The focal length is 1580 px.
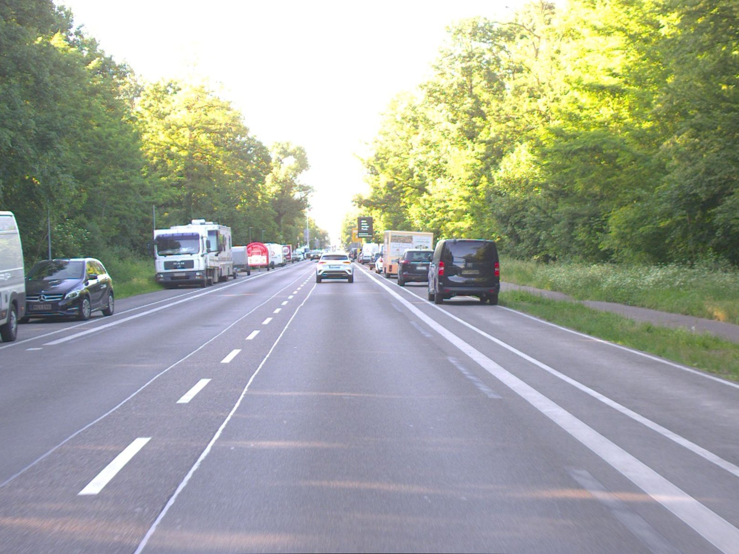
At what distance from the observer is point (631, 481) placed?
1066 cm

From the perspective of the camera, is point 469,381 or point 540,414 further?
point 469,381

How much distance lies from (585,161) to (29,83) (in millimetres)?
20367

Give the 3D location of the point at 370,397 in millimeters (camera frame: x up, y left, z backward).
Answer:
(-1238, -8, -16325)

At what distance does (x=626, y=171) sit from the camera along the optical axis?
189ft

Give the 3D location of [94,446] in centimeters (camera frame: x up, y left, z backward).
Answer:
(-132, 215, -1235)

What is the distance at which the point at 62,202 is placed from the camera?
6651 centimetres

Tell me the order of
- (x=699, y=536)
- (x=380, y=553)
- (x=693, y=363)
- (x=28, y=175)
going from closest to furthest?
(x=380, y=553)
(x=699, y=536)
(x=693, y=363)
(x=28, y=175)

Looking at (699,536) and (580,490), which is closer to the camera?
(699,536)

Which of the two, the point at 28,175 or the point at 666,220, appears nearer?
the point at 666,220

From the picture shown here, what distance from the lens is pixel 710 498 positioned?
9.83 m

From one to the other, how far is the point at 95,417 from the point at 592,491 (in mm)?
5997

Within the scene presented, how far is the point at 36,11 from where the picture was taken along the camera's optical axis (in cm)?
5718

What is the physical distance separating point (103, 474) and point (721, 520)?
4.18 m

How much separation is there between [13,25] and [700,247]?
22625mm

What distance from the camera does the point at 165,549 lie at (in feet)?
26.8

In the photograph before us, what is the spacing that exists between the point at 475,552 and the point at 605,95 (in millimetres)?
49927

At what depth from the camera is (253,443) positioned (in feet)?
40.9

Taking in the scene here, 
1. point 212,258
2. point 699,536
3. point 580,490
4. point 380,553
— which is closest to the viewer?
point 380,553

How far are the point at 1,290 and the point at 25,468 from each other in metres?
17.1

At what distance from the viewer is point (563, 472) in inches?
430

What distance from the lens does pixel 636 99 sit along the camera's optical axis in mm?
56645

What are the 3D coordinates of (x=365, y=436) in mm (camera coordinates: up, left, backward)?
(-1292, 37, -12865)
